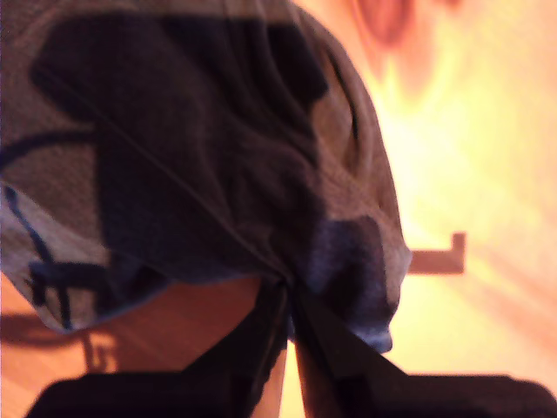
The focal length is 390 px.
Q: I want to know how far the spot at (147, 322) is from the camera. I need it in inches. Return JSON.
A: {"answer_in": 7.1}
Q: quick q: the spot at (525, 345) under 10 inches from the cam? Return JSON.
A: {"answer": true}
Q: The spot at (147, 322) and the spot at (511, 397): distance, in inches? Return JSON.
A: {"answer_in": 6.2}
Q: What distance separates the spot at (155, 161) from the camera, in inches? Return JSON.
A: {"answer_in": 5.9}
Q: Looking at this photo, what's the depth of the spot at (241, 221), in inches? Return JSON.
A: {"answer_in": 5.9}
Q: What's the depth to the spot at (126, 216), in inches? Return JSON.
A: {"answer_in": 6.0}
